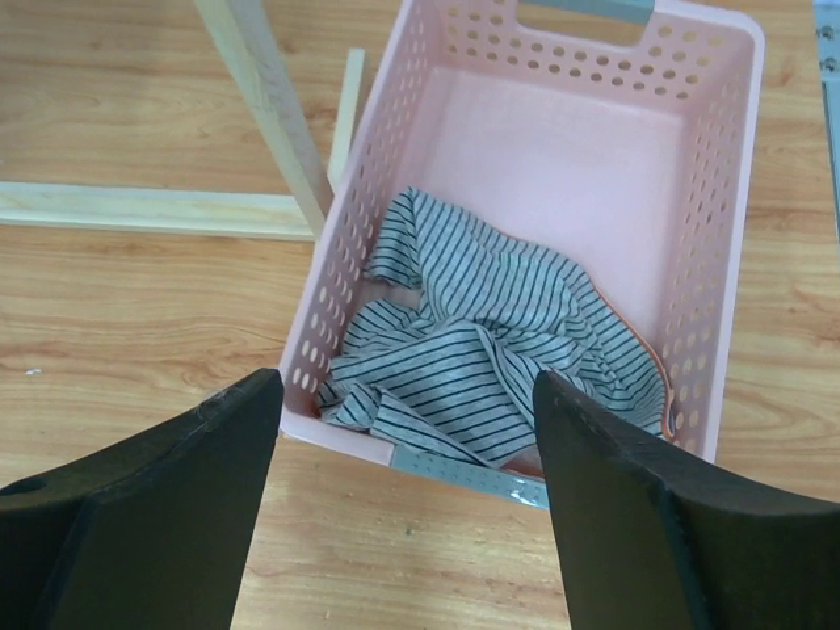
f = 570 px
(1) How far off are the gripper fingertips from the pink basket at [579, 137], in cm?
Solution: around 30.8cm
